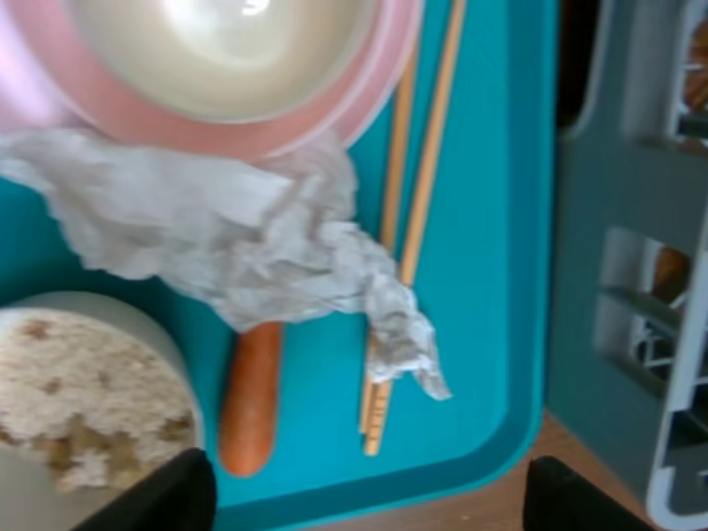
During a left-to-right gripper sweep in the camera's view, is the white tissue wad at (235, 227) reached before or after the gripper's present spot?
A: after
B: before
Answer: B
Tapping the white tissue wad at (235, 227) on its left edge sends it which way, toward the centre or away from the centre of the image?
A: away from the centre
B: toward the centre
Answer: B
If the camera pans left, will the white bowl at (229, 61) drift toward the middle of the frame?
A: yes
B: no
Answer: A
